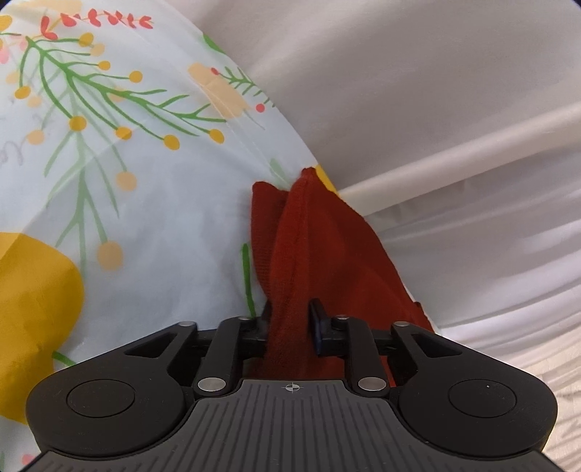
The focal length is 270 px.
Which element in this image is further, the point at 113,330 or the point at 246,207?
the point at 246,207

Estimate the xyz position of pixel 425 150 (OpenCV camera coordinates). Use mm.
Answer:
(157, -104, 280)

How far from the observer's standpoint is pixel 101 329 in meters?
0.09

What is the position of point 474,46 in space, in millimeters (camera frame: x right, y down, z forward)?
(189, -200, 177)

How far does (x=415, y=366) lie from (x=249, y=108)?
0.24 meters

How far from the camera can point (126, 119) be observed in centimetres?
12.5

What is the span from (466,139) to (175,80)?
0.993 feet

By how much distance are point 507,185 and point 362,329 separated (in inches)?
14.42

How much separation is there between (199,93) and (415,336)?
0.694 feet

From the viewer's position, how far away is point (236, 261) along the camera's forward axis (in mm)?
159

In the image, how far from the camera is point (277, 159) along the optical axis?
0.23 metres

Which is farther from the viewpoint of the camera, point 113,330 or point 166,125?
point 166,125

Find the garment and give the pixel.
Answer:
(319, 232)

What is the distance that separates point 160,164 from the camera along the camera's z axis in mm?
137

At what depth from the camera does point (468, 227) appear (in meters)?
0.36

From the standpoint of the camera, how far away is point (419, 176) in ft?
0.93

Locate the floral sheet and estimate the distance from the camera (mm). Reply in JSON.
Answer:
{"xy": [127, 181], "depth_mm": 117}

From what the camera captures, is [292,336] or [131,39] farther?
[131,39]

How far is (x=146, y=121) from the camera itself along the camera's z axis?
136 millimetres
